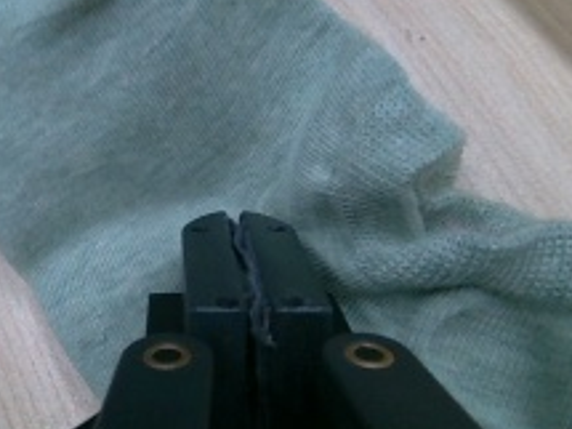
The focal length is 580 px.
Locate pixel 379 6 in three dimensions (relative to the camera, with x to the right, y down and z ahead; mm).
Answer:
(20, -47, 137)

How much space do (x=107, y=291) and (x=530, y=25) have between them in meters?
0.106

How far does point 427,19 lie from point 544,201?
47 mm

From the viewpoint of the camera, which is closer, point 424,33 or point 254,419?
point 254,419

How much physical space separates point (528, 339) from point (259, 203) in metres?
0.047

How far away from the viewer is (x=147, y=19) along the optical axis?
0.100 m

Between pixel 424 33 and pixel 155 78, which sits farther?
pixel 424 33

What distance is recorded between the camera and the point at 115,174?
0.327ft

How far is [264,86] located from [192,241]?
0.113 feet

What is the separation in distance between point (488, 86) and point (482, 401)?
0.067 metres

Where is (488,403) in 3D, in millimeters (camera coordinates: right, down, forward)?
(31, 29, 96)

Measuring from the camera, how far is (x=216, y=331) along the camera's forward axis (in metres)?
0.068

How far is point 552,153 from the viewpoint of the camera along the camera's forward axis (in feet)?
0.412

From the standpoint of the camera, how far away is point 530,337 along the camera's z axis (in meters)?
0.096

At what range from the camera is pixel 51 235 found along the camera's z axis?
0.329 feet

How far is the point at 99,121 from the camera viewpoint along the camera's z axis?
99 mm

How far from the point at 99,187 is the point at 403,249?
0.172ft

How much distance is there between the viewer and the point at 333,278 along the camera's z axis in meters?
0.097

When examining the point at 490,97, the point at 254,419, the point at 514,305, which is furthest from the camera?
the point at 490,97

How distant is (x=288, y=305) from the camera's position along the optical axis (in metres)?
0.070

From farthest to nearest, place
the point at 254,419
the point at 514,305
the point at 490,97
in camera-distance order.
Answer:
the point at 490,97
the point at 514,305
the point at 254,419

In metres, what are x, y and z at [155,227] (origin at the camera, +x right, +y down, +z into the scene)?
(-0.023, 0.002, 0.100)
